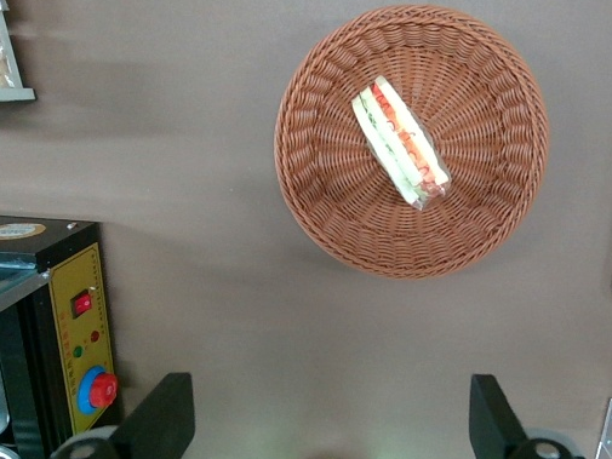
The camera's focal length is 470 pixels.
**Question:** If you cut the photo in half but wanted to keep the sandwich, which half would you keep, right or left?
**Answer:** Right.

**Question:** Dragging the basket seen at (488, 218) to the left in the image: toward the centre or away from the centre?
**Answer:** Toward the centre.

